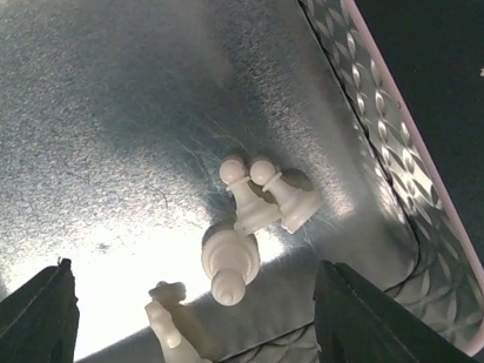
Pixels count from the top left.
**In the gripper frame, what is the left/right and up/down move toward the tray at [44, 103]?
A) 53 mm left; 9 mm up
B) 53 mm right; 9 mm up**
A

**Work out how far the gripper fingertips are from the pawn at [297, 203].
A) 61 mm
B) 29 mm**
A

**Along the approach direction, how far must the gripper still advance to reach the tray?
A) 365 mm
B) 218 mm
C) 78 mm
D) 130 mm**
C

